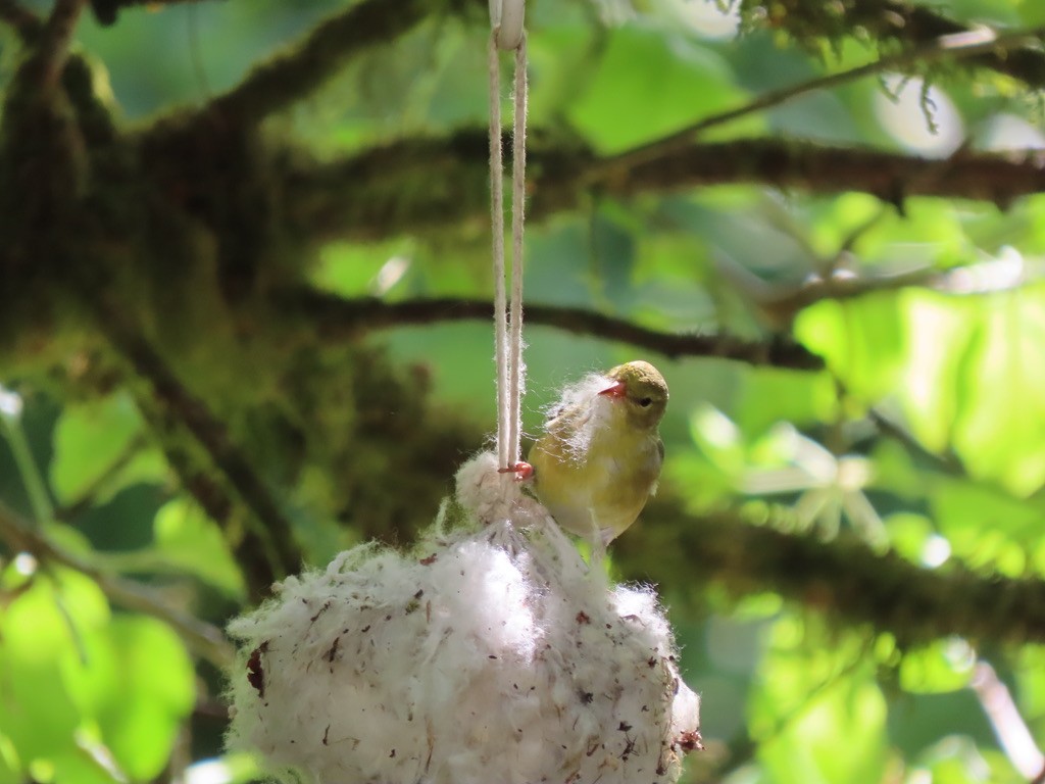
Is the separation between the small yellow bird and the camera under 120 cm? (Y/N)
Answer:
Y
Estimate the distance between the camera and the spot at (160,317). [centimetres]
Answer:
96.8
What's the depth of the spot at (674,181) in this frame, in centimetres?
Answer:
98.9
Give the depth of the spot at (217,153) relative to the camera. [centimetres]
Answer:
97.5
